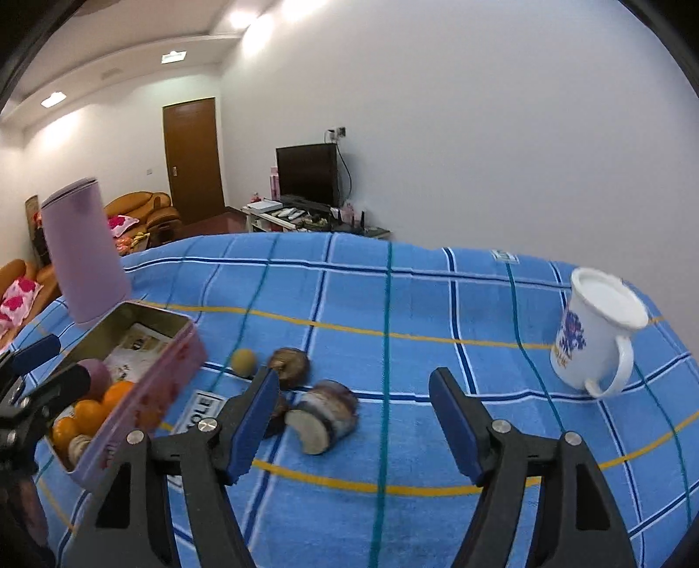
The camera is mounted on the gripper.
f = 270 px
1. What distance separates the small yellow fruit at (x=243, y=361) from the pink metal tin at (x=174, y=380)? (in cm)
7.0 centimeters
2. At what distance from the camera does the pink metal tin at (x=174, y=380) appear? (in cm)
19.6 centimeters
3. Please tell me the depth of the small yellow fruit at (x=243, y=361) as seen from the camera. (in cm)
22.5 centimeters
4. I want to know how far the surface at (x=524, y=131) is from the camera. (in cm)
77.0 centimeters
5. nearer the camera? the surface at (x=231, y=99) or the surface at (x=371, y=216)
the surface at (x=371, y=216)
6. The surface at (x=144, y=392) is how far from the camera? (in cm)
15.9 centimeters
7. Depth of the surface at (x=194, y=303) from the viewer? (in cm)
31.1 centimeters
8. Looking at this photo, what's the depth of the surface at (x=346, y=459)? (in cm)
16.3 centimeters
